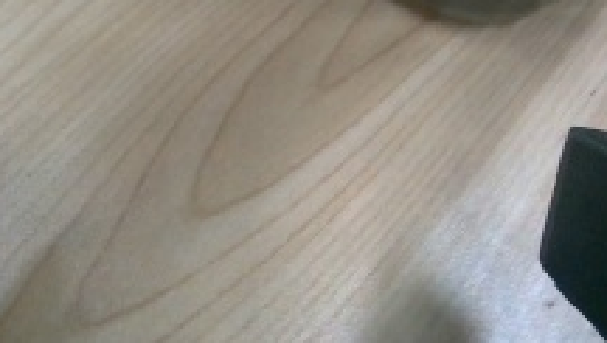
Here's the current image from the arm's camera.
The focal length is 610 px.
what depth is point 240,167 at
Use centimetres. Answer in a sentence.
The camera is separated from point 240,167 by 12.0 centimetres.
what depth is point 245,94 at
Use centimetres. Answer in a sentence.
The camera is separated from point 245,94 by 12.7 centimetres.
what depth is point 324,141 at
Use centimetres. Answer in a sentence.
The camera is separated from point 324,141 by 12.6 centimetres.
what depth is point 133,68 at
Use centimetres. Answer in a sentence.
The camera is separated from point 133,68 by 12.4 centimetres.
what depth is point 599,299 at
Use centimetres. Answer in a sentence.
The camera is separated from point 599,299 by 8.8 centimetres.
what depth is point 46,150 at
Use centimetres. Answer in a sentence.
The camera is separated from point 46,150 by 11.3 centimetres.
